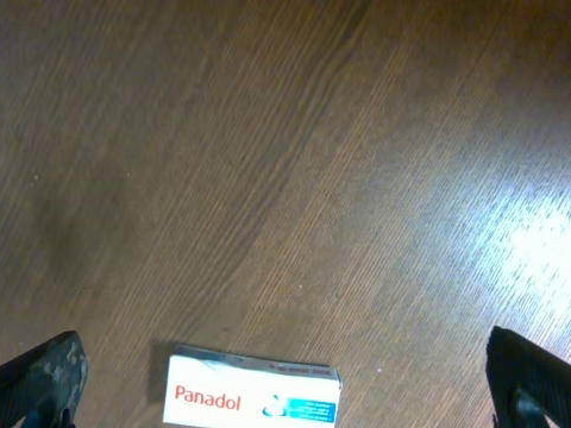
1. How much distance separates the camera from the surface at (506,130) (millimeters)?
284 mm.
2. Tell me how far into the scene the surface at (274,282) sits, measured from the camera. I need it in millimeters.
292 mm.
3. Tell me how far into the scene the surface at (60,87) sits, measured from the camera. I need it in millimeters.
284 mm.
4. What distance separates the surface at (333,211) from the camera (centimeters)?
28.9 cm.
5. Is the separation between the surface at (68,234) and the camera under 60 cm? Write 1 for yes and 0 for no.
1
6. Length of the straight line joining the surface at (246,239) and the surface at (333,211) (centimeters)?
6.8 cm.
